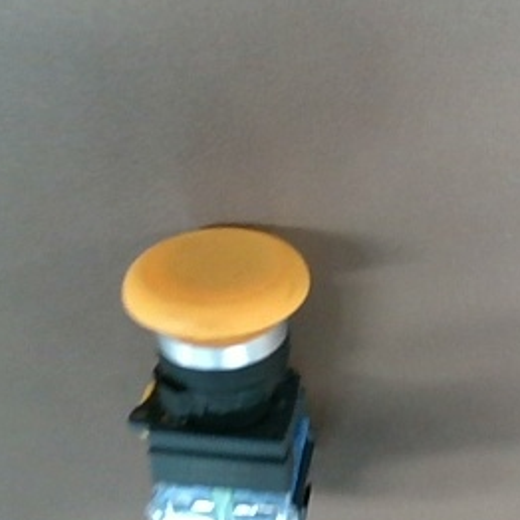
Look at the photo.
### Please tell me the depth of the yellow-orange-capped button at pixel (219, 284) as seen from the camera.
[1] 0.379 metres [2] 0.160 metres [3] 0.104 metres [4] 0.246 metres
[2] 0.160 metres

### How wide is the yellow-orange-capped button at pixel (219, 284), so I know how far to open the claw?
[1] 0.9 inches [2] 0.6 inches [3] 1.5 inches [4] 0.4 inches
[3] 1.5 inches

